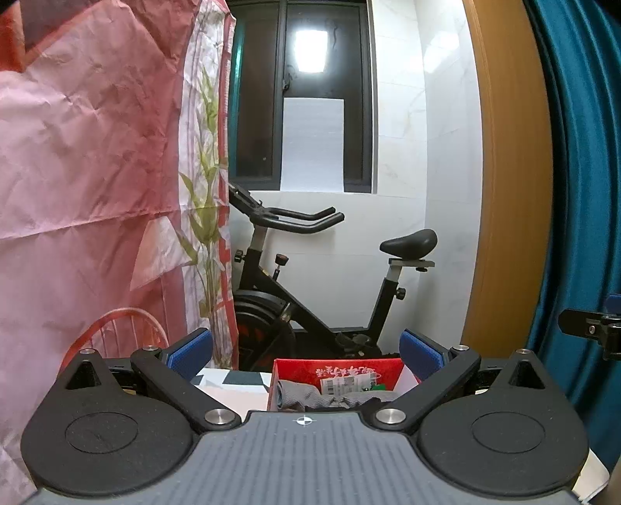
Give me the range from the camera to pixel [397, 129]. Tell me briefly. Pixel [397, 129] has a depth from the camera of 1.30 metres.
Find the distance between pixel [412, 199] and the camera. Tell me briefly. Pixel [412, 199] sits 1.38 metres from the camera.
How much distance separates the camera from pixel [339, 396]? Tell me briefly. The range from the camera to pixel [339, 396] is 0.57 metres.
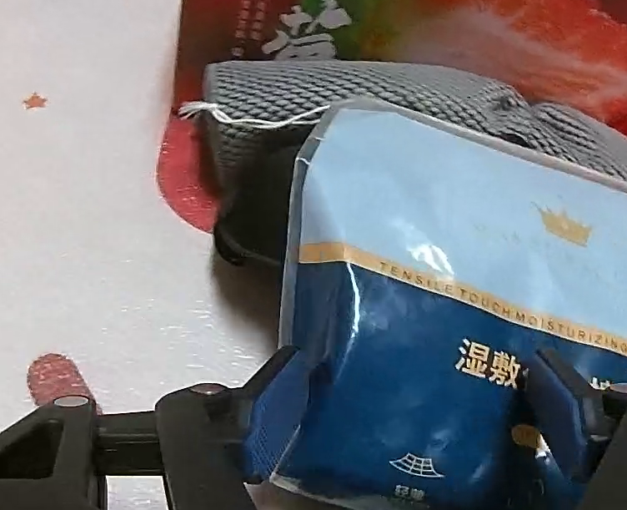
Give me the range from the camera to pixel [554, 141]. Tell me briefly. Pixel [554, 141] has a depth from the camera of 0.26 metres.
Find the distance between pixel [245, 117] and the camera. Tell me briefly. Pixel [245, 117] sits 0.24 metres from the camera.
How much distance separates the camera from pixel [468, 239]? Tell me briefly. The range from the camera to pixel [468, 239] is 0.17 metres.
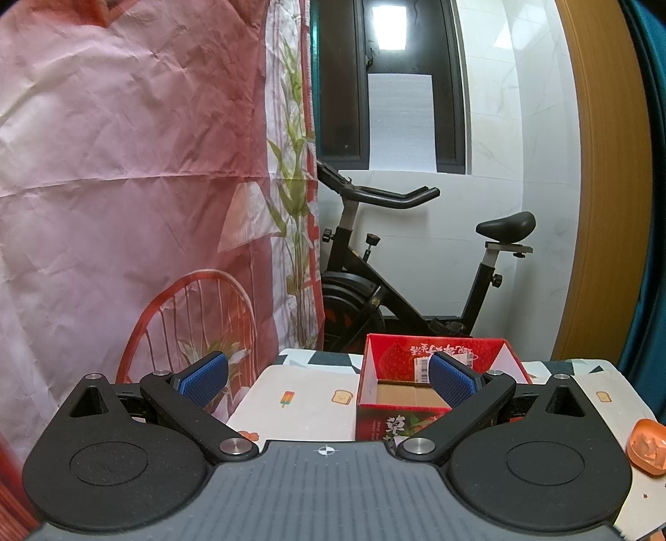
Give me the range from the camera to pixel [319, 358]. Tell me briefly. Pixel [319, 358] has a depth from the camera of 0.79 metres.
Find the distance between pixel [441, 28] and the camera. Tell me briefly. Pixel [441, 28] sits 1.16 metres from the camera.
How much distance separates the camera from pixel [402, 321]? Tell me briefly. The range from the camera to pixel [402, 321] is 1.24 metres.
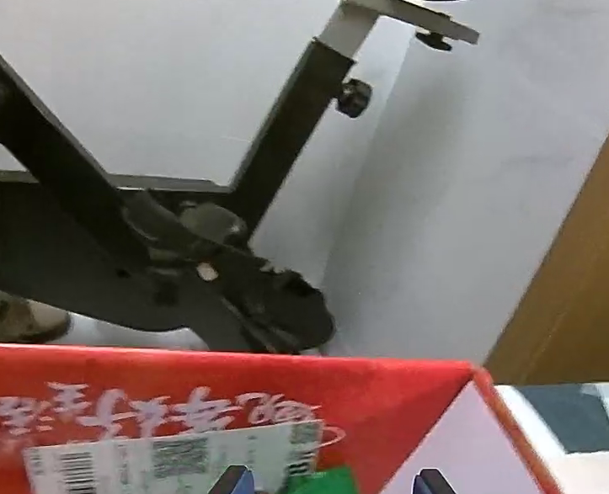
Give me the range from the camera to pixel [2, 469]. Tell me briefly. Pixel [2, 469] has a depth from the camera of 0.23 metres.
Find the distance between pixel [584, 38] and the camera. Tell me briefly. Pixel [584, 38] sits 0.70 metres from the camera.
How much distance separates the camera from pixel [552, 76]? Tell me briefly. The range from the camera to pixel [552, 76] is 0.75 metres.
